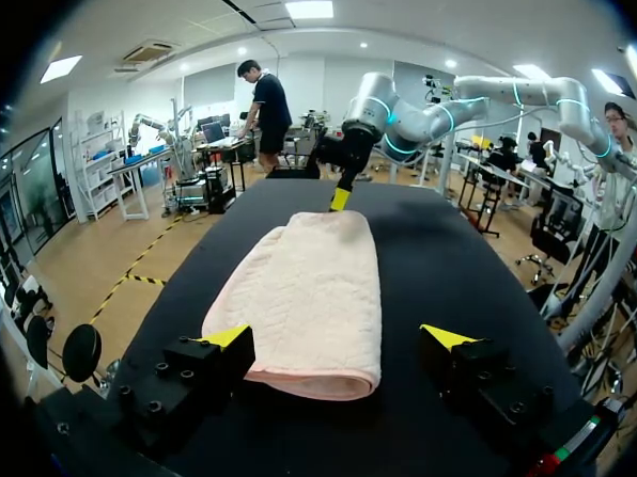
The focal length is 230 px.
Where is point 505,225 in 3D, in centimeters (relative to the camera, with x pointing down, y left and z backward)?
(-18.7, -245.0, -224.5)

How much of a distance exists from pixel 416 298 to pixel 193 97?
5.37 meters

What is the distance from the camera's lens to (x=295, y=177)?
6.102 ft

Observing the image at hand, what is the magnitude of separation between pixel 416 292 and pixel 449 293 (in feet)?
0.20

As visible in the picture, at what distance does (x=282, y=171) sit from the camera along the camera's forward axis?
1.97 m

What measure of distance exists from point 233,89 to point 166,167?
1.99 m

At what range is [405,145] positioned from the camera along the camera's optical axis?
47.0cm

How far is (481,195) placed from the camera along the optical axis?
2.80 m

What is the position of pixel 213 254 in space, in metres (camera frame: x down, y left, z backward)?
(0.030, 0.203, -0.402)

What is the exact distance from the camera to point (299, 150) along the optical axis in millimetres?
2481

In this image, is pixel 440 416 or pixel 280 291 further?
pixel 280 291

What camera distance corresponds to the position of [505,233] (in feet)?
6.80

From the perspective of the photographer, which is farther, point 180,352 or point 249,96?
point 249,96

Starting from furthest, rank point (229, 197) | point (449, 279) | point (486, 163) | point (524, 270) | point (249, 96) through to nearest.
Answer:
point (249, 96), point (229, 197), point (486, 163), point (524, 270), point (449, 279)

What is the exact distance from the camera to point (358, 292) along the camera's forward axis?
279 millimetres

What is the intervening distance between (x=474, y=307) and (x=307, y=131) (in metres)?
2.68

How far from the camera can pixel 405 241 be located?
45.1 centimetres

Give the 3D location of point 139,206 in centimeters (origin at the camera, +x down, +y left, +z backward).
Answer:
(-45.1, 247.1, -237.4)

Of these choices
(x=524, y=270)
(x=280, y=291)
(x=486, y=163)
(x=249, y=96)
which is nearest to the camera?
(x=280, y=291)

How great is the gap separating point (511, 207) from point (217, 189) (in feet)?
13.79

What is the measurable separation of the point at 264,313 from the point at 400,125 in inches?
17.98

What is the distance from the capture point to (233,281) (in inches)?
12.63

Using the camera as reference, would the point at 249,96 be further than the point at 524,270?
Yes
